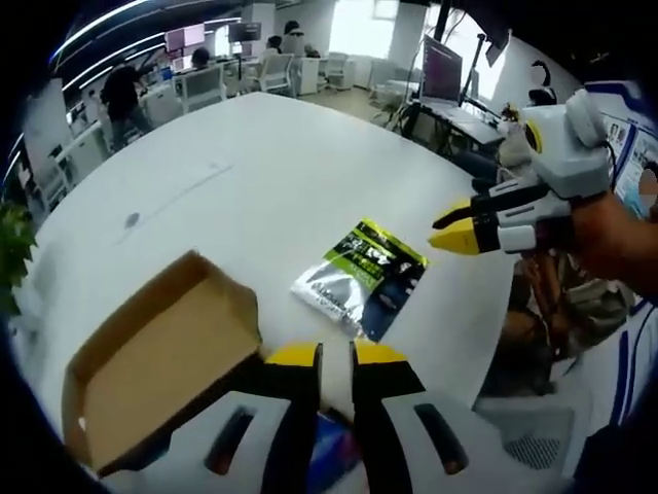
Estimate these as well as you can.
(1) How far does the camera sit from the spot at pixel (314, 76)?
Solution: around 305.7 centimetres
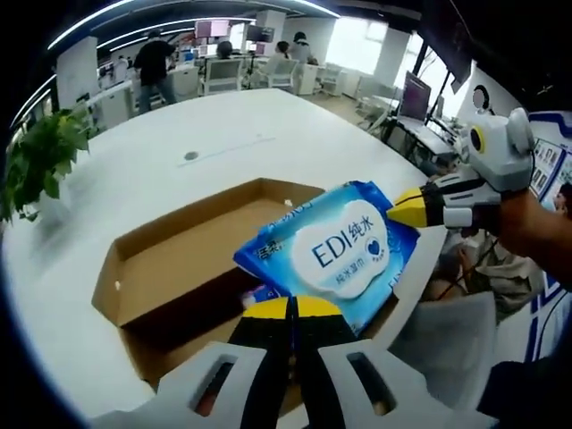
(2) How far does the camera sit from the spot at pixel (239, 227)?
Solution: around 27.4 centimetres
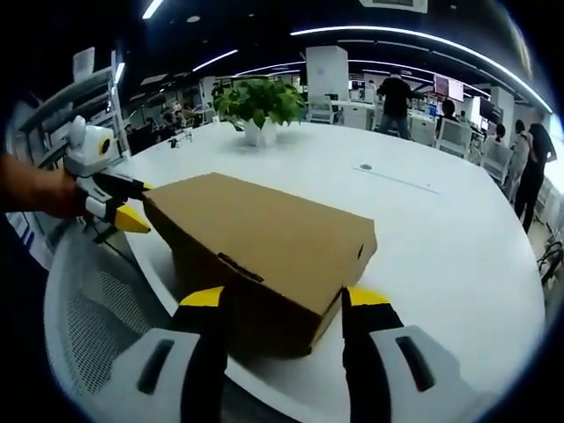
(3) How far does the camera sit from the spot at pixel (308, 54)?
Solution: around 415.4 centimetres
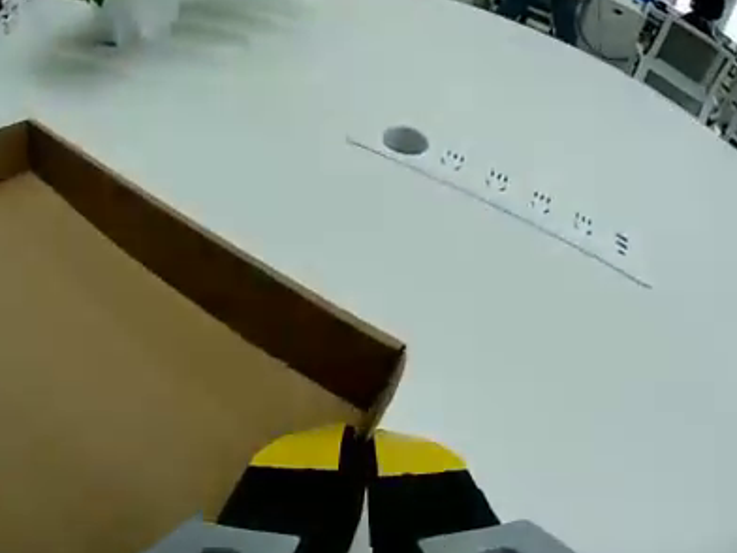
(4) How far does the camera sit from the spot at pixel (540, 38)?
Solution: around 61.8 centimetres
